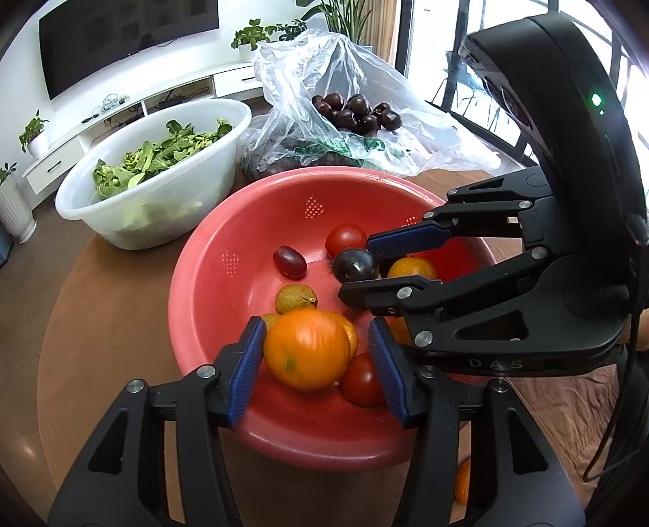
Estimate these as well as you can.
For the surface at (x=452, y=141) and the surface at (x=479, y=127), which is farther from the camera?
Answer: the surface at (x=479, y=127)
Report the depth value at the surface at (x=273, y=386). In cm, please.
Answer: around 12.5 cm
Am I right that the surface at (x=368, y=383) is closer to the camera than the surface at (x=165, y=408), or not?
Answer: no
